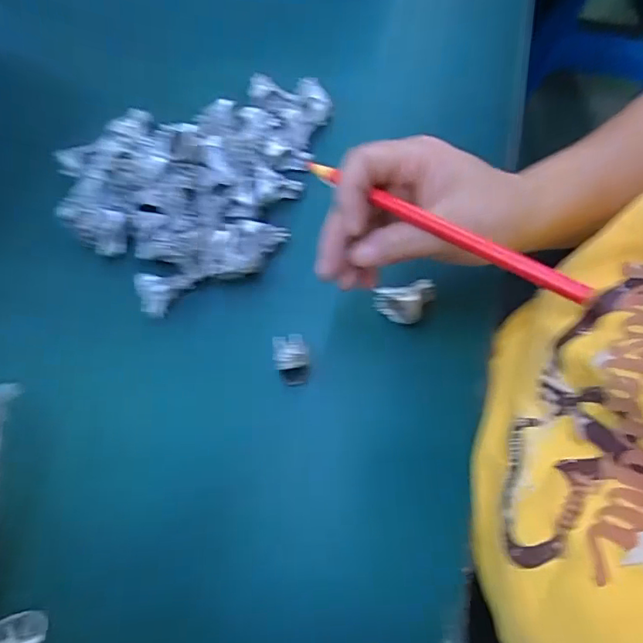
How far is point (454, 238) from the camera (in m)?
0.26
